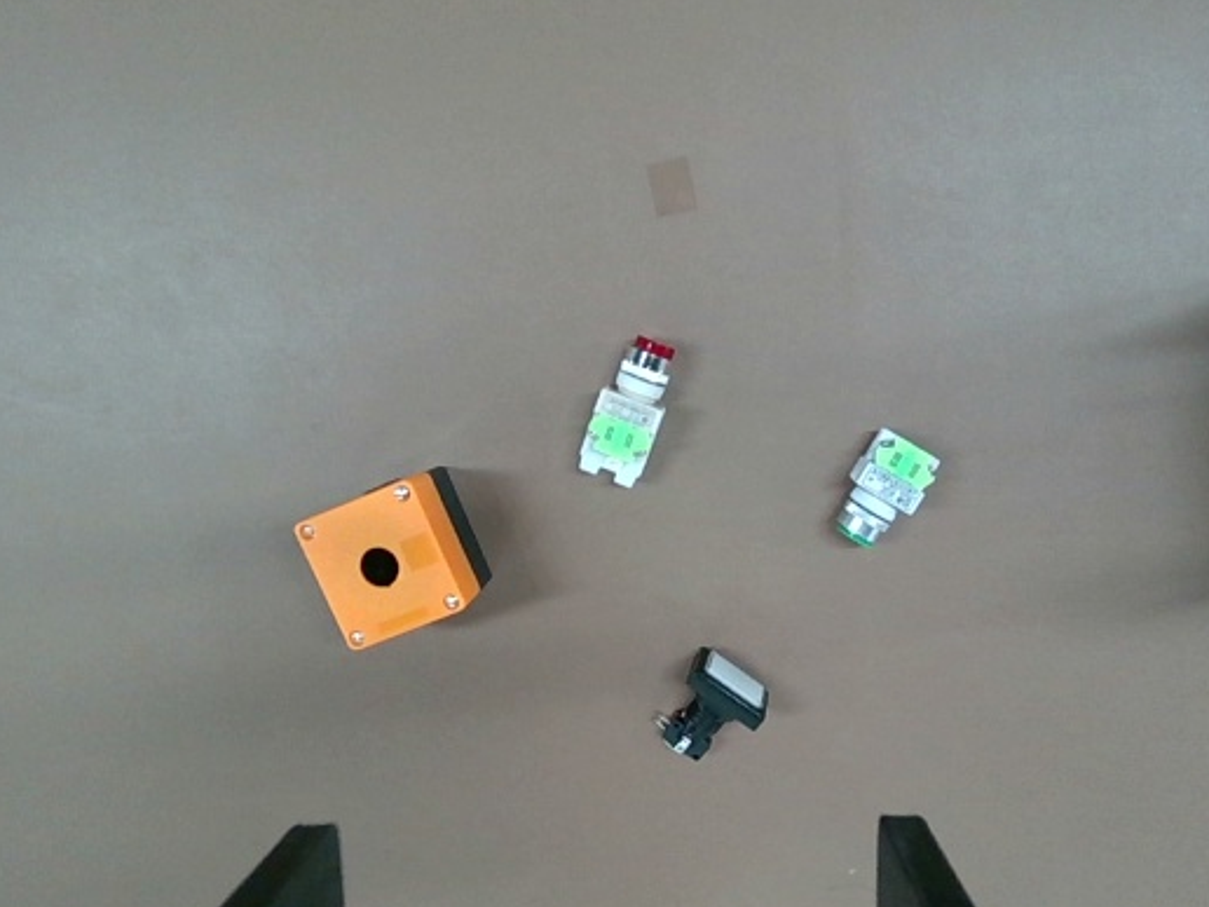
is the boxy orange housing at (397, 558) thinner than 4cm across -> no
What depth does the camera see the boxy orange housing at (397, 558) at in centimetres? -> 49.4
